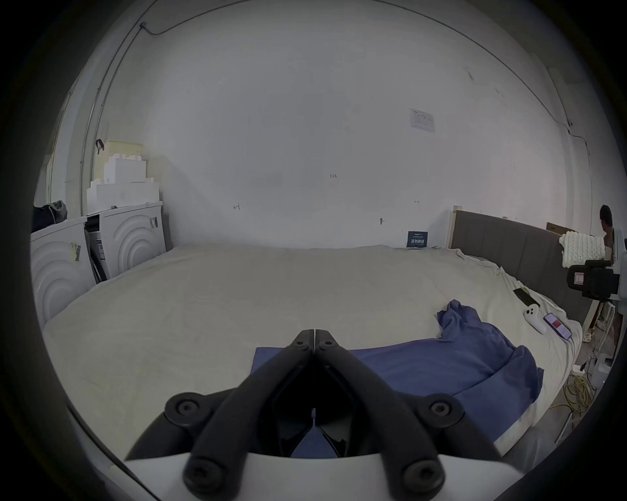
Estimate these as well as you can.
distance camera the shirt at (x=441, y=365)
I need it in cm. 27.8 cm
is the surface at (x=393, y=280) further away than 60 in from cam no
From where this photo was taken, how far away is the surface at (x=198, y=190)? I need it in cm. 111.3 cm
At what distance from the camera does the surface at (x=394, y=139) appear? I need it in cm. 103.3 cm
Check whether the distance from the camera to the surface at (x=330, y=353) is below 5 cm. no
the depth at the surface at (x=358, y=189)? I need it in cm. 113.7 cm
